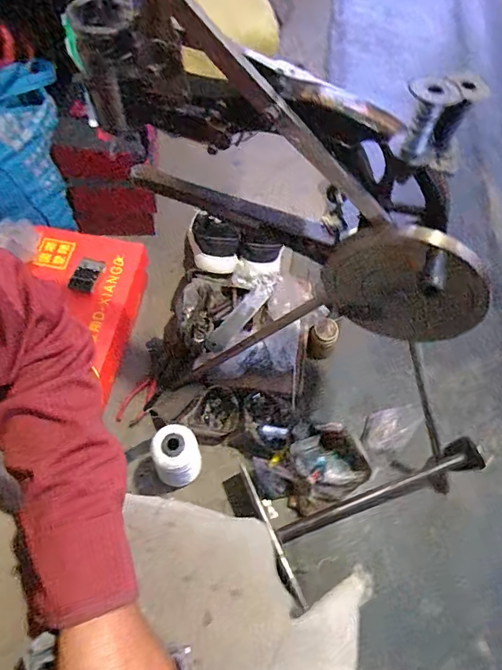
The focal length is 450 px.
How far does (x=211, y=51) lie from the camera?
15.05 inches

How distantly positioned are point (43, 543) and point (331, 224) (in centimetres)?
40.0

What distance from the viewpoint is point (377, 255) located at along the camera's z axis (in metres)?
0.453

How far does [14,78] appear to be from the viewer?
0.773 meters

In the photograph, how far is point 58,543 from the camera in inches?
11.30

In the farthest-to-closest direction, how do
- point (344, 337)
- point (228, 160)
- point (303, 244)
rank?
point (228, 160)
point (344, 337)
point (303, 244)

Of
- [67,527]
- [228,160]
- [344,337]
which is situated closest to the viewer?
[67,527]

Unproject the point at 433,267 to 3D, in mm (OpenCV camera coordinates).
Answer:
(163, -60, 403)

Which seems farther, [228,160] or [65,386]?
[228,160]

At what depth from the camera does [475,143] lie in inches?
45.26

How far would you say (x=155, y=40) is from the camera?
377 mm

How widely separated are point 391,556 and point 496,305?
1.745ft

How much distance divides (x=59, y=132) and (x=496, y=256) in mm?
937

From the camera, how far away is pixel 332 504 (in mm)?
730

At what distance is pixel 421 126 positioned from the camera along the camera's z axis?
13.26 inches

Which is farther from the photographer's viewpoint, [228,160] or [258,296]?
[228,160]

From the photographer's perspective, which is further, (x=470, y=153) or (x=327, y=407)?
(x=470, y=153)

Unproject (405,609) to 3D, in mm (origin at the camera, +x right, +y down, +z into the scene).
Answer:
(254, 450, 739)

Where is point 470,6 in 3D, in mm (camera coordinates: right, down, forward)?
(664, -996, 1365)

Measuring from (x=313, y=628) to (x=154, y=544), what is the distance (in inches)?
5.82

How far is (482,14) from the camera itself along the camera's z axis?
135.3 centimetres

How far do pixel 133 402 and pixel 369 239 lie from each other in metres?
0.536

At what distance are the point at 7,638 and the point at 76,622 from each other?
0.400 feet
